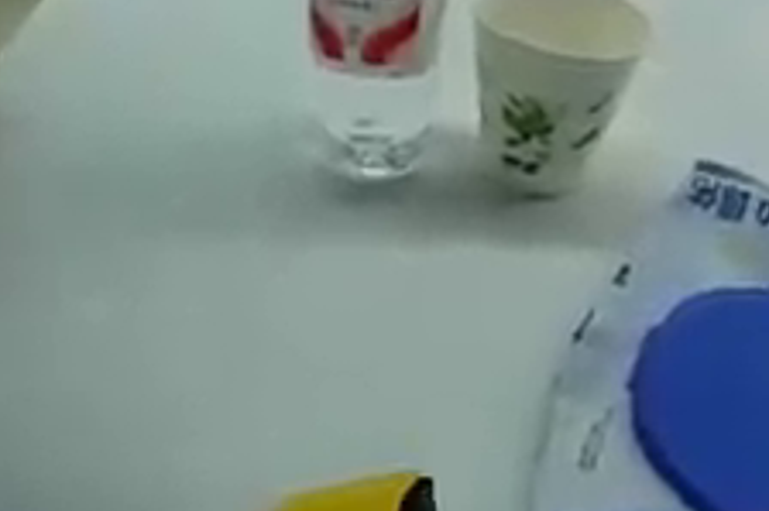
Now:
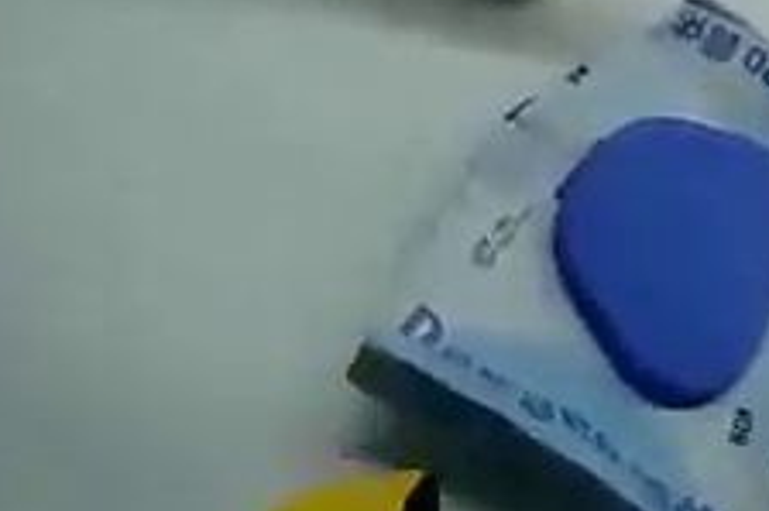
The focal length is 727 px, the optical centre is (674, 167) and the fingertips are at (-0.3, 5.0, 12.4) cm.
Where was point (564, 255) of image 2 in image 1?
[646, 438]
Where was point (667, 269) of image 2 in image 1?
[718, 425]
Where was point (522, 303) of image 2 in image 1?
[623, 489]
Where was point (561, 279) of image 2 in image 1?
[647, 459]
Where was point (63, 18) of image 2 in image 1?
[161, 266]
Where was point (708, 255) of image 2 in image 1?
[757, 402]
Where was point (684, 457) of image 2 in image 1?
out of view
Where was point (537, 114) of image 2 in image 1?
[598, 327]
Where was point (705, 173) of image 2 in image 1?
[742, 332]
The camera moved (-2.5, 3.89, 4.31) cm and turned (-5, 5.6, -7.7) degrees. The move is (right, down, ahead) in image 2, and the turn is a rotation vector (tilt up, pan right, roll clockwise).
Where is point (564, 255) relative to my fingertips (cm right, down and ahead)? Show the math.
Same point in image 1: (646, 438)
Lens distortion: too large to triangulate
Depth ≈ 18.9 cm
Right of the camera = (x − centre x) × depth / focal length = (564 − 674) × 18.9 / 727 = -2.9 cm
Down from the camera = (y − centre y) × depth / focal length = (255 − 167) × 18.9 / 727 = 2.3 cm
From the fingertips = (right, down, depth) − fingertips = (-2.9, 2.3, 18.9) − (-0.3, 5.0, 12.4) = (-2.6, -2.7, 6.5) cm
Would the fingertips close on that exact spot? no
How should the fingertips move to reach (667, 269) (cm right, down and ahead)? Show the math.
Same point in image 1: (718, 425)
Lens distortion: too large to triangulate
Depth ≈ 20.1 cm
Right of the camera = (x − centre x) × depth / focal length = (667 − 674) × 20.1 / 727 = -0.2 cm
Down from the camera = (y − centre y) × depth / focal length = (269 − 167) × 20.1 / 727 = 2.8 cm
From the fingertips = (right, down, depth) − fingertips = (-0.2, 2.8, 20.1) − (-0.3, 5.0, 12.4) = (0.1, -2.2, 7.7) cm
Would the fingertips close on that exact spot? no
